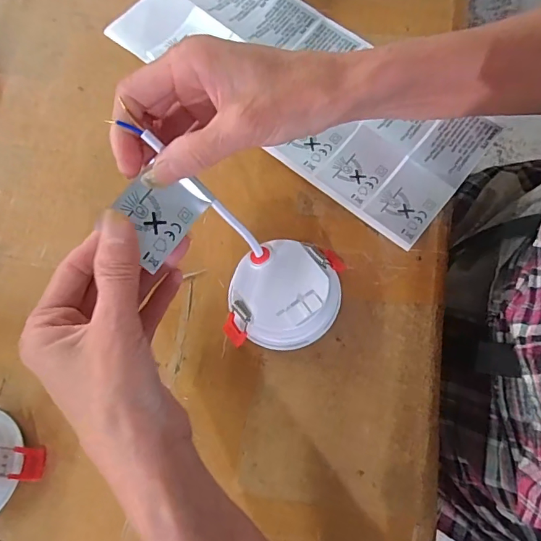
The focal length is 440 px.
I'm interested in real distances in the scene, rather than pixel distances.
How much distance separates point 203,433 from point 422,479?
0.14 meters

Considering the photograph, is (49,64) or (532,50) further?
(49,64)

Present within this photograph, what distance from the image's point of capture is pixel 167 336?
0.30 meters

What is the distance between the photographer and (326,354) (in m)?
0.29

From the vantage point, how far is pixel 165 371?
29.0 cm

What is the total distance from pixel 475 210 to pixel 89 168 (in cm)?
34.5

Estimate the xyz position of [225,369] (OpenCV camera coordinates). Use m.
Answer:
(-0.030, 0.065, 0.291)

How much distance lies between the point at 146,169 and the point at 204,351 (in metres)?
0.12

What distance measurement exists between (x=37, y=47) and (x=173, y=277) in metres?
0.24

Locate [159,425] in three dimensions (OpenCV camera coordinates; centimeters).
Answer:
(-4.8, 6.7, 19.2)

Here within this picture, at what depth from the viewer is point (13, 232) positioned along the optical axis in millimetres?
317

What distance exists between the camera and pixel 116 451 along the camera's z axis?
18.2 centimetres

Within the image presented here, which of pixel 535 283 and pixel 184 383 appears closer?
pixel 535 283

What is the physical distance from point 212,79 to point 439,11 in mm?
250

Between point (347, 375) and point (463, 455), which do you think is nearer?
point (347, 375)

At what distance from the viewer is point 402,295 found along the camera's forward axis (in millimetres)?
300

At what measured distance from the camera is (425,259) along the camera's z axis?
306 mm

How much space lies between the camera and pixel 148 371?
198 millimetres

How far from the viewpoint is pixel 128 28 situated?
35.9 cm

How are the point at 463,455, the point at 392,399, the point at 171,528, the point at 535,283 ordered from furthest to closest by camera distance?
the point at 463,455 > the point at 392,399 > the point at 535,283 > the point at 171,528

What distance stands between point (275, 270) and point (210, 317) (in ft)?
0.19

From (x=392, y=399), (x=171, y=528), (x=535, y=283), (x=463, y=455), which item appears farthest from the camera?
(x=463, y=455)

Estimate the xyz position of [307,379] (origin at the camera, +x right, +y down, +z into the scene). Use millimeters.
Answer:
(24, 71, 288)
